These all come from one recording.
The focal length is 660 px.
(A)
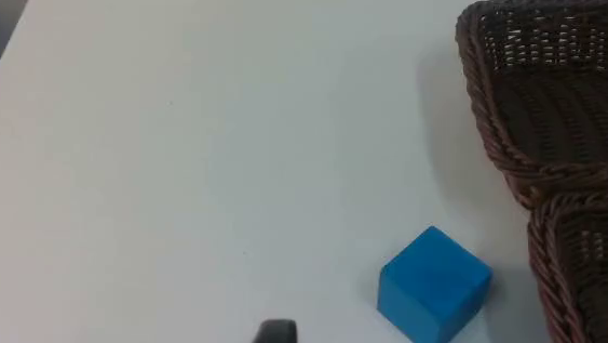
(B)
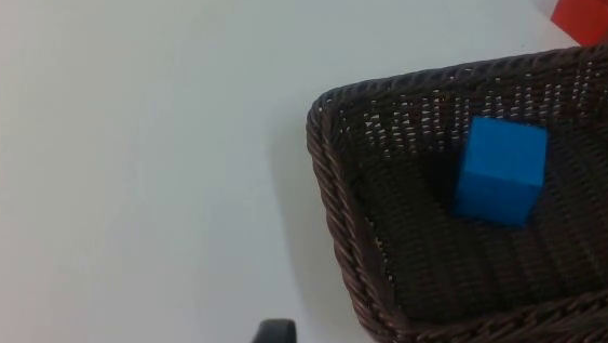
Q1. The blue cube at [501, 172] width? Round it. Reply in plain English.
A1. A grasp on the blue cube at [501, 172] requires a jaw opening of about 2 in.

